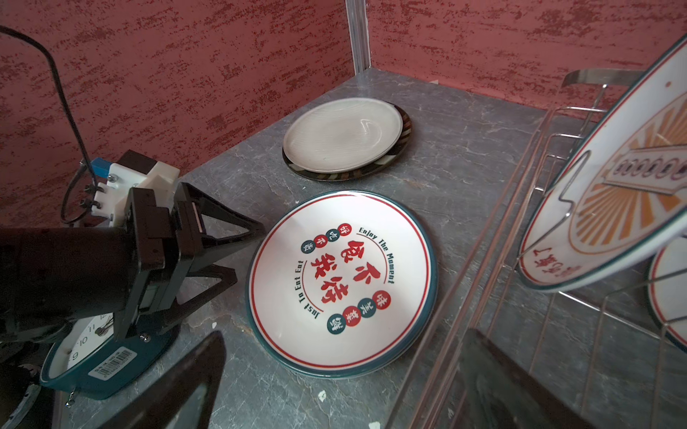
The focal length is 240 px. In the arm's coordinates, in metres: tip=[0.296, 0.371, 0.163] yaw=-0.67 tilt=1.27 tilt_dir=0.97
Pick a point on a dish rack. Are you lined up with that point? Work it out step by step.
Dish rack: at (430, 404)
Going straight down, the gripper lands at: (375, 409)
Gap right in the image ≈ 0.045 m
Gap up in the image ≈ 0.001 m
Image right, in the arm's axes = (cos(yaw), sin(yaw)) = (cos(-0.67), sin(-0.67)) = (0.784, -0.621)
Image up, in the arm's axes = (-sin(yaw), cos(yaw)) = (0.621, 0.784)
Move = gap right × image right + gap up × image up = 0.045 × (0.784, -0.621) + 0.001 × (0.621, 0.784) = (0.036, -0.027) m
Target = tip + move = (0.296, 0.371) + (0.036, -0.027) = (0.332, 0.344) m
Length of the move = √(0.036² + (-0.027)²) = 0.045 m
Lined up (within 0.02 m)? 0.045 ≥ 0.02, so no
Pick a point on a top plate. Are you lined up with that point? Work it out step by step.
Top plate: at (623, 177)
Going straight down, the gripper lands at: (375, 409)
Gap right in the image ≈ 0.208 m
Gap up in the image ≈ 0.108 m
Image right, in the arm's axes = (cos(yaw), sin(yaw)) = (cos(-0.67), sin(-0.67)) = (0.784, -0.621)
Image up, in the arm's axes = (-sin(yaw), cos(yaw)) = (0.621, 0.784)
Move = gap right × image right + gap up × image up = 0.208 × (0.784, -0.621) + 0.108 × (0.621, 0.784) = (0.230, -0.044) m
Target = tip + move = (0.296, 0.371) + (0.230, -0.044) = (0.526, 0.327) m
Length of the move = √(0.230² + (-0.044)²) = 0.234 m
Lined up (within 0.02 m)? 0.234 ≥ 0.02, so no
